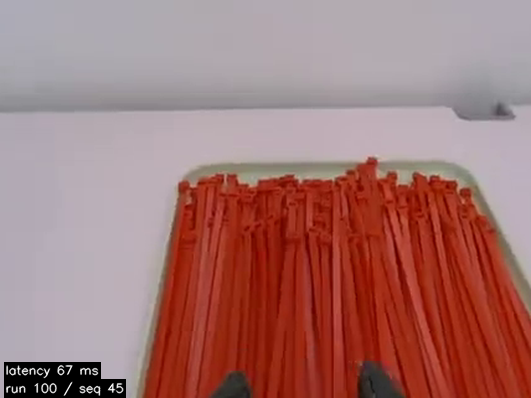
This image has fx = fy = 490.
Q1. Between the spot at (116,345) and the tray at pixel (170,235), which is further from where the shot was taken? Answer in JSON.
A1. {"value": "tray at pixel (170,235)"}

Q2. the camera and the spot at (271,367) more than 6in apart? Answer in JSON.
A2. {"value": true}

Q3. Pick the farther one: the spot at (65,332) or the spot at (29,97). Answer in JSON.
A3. {"value": "spot at (29,97)"}

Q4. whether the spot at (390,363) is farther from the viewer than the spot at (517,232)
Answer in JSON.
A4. {"value": false}

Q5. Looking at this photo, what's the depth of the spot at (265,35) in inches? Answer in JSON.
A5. {"value_in": 20.5}

